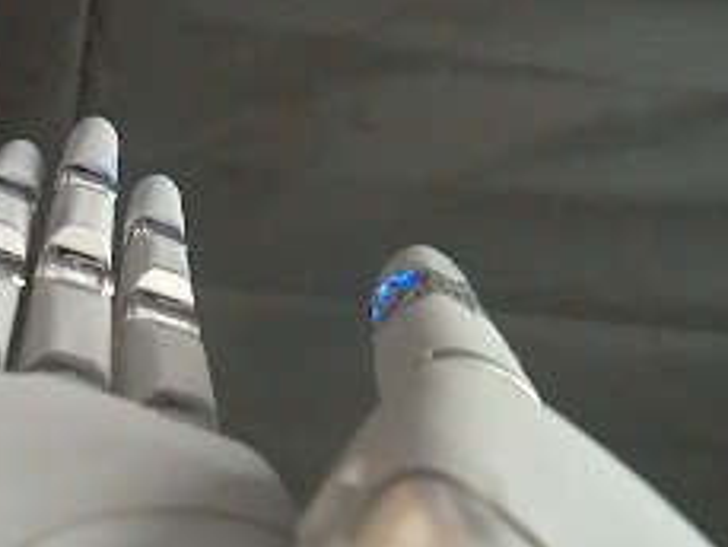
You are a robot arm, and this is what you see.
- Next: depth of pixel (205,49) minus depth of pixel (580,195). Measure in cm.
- about -16.3cm
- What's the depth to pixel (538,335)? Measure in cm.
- about 72.6cm
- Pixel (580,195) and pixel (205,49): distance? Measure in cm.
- about 35.7cm
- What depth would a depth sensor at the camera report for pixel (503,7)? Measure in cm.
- about 64.2cm
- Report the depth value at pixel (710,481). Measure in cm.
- about 83.5cm
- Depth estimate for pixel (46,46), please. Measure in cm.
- about 49.5cm
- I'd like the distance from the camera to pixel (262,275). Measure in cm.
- about 60.9cm
